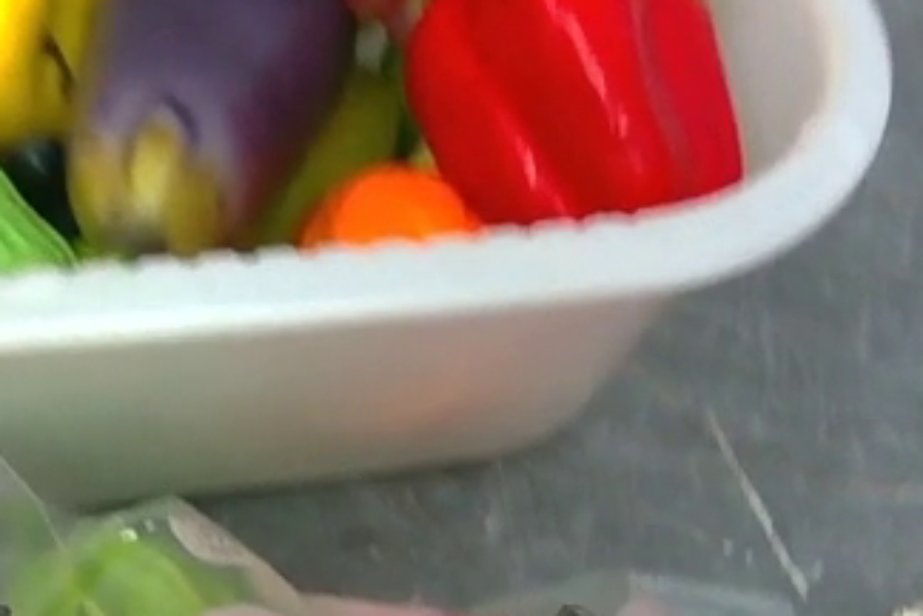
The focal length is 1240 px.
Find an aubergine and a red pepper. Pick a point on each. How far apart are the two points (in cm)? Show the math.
Aubergine: pixel (223, 24), depth: about 30.8 cm
Red pepper: pixel (568, 95), depth: about 28.7 cm
Gap in the image plane: about 8.5 cm
Depth gap = 30.8 - 28.7 = 2.1 cm
Total distance = sqrt(gap in the image plane^2 + depth gap^2) = sqrt(8.5^2 + 2.1^2) = 8.8 cm
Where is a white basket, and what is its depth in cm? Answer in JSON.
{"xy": [257, 409], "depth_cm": 30.8}
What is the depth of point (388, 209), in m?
0.325
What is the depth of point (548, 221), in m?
0.299
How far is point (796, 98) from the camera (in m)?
0.298
